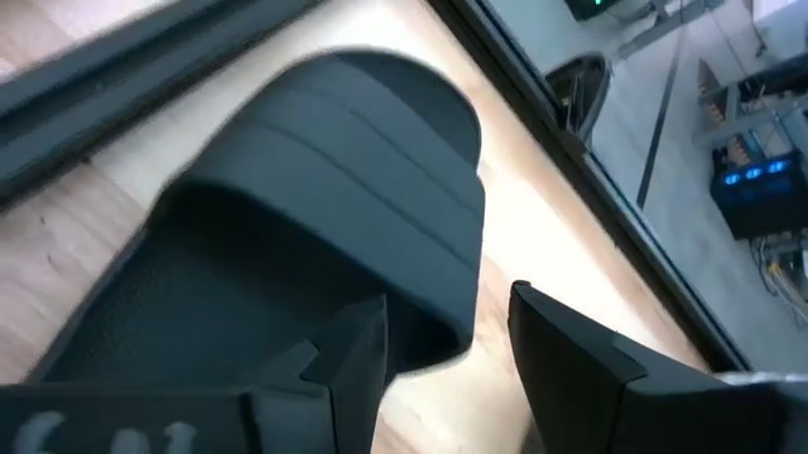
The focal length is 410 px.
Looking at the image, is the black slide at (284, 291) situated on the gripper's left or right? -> Left
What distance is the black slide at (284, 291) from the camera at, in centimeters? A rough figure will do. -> 12 cm
